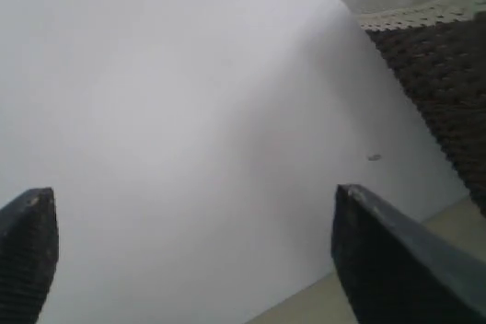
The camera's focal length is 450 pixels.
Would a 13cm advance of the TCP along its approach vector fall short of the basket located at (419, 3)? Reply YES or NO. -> YES.
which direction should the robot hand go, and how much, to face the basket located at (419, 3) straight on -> Right: 20.7cm and up: 0.6cm.
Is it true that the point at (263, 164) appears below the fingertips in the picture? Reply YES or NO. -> NO.
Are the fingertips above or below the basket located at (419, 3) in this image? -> Below.
